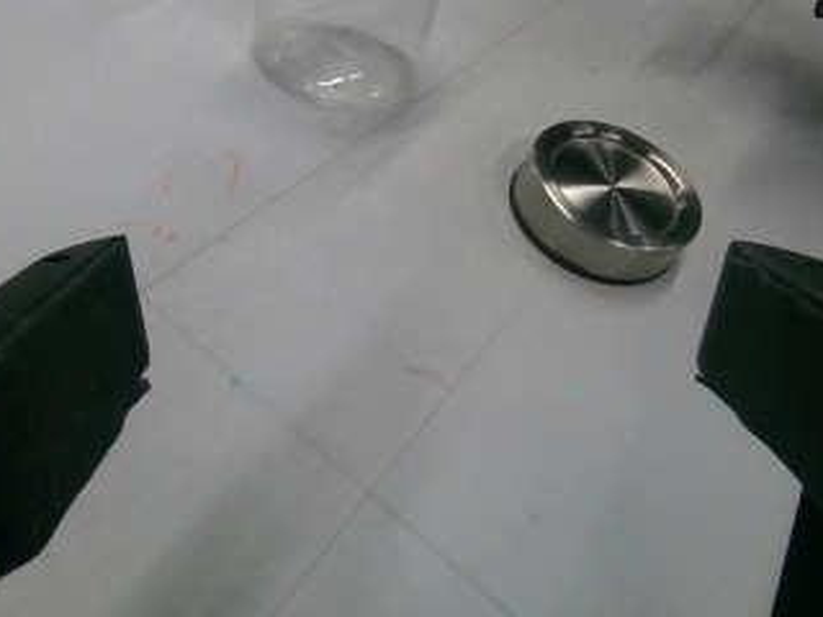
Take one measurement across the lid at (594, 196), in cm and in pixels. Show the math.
True size ≈ 6.5 cm
Opposite edges: (531, 155), (677, 251)
Size in the image = √((677 − 531)² + (251 − 155)²) = 175 px
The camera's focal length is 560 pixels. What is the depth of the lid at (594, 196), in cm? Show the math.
Depth = focal length × true size ÷ size in the image = 560 × 6.5 ÷ 175 = 20.8 cm
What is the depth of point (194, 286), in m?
0.176
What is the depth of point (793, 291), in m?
0.069
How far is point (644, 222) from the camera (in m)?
0.211
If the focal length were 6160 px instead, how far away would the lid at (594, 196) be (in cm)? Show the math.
Depth = focal length × true size ÷ size in the image = 6160 × 6.5 ÷ 175 = 228.8 cm
